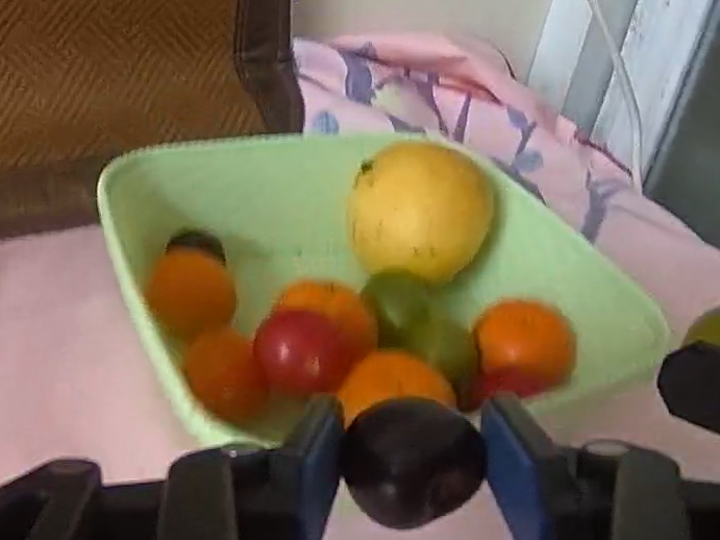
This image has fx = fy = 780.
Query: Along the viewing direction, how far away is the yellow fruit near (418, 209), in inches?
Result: 12.1in.
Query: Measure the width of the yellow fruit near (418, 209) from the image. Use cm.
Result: 6.0cm.
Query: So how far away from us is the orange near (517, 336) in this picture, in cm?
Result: 28.2cm.
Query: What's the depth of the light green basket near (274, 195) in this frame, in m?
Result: 0.332m.
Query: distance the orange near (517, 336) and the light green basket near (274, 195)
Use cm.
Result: 12.3cm.
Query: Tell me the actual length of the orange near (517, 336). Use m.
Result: 0.039m.
